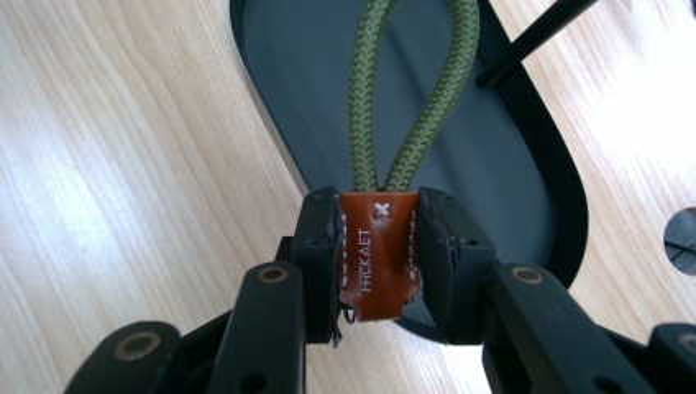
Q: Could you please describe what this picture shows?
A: A black two-jaw gripper is holding a brown leather piece with a looped green cord, above a dark tray with rounded ends on a light wood-grain surface.
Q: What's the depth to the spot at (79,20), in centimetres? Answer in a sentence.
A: The spot at (79,20) sits about 23.8 cm away.
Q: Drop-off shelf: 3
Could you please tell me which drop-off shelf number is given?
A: The drop-off shelf given is number 3.
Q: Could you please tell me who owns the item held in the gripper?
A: I'm sorry, but the photo can't show who owns it.
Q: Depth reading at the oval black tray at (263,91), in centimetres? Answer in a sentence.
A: The depth is 24.1 cm.
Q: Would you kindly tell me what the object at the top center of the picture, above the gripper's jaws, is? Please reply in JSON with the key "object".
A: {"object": "looped green braided cord"}
